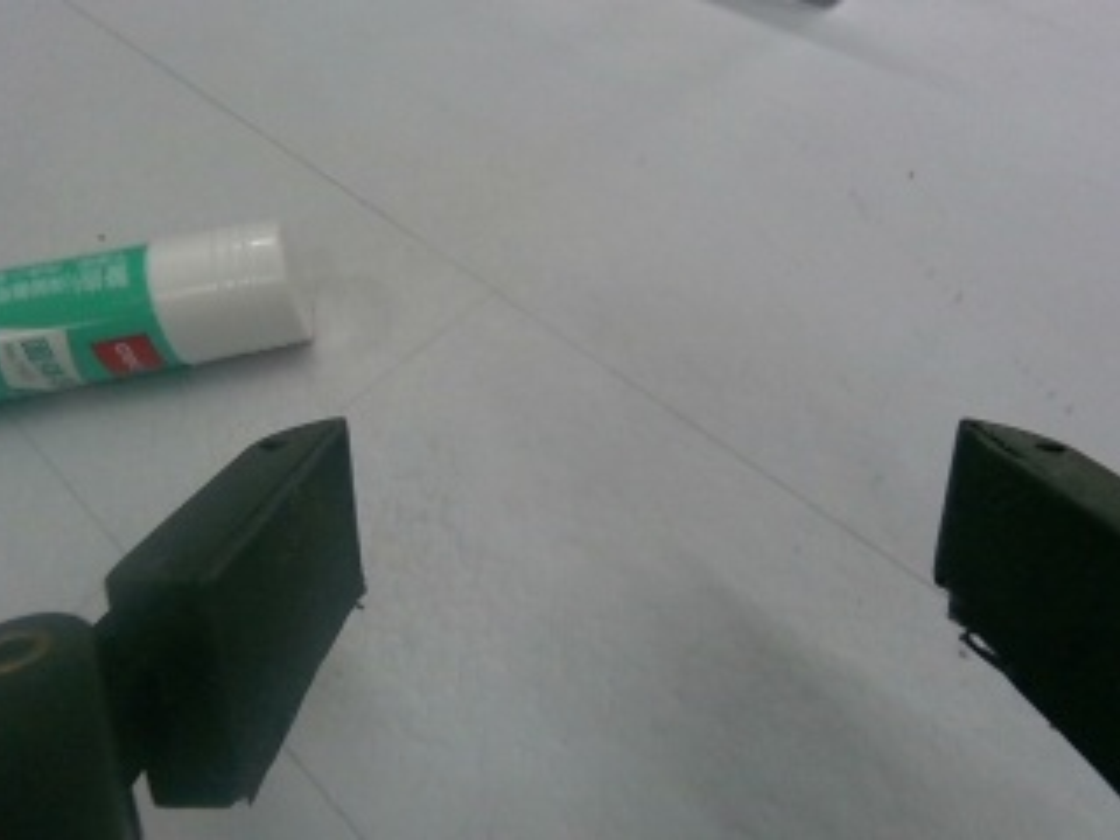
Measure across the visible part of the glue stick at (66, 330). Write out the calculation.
Physical span ≈ 2.5 cm
Edge pixels: (53, 260), (78, 387)
Span in the image = √((78 - 53)² + (387 - 260)²) = 129 px
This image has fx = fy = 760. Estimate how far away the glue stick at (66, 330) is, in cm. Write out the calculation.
Depth = focal length · physical span / span in the image = 760 · 2.5 / 129 = 14.7 cm
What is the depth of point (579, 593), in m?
0.138
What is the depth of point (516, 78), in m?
0.230
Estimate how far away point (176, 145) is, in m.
0.211
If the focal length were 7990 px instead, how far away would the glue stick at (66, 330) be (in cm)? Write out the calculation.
Depth = focal length · physical span / span in the image = 7990 · 2.5 / 129 = 154.8 cm
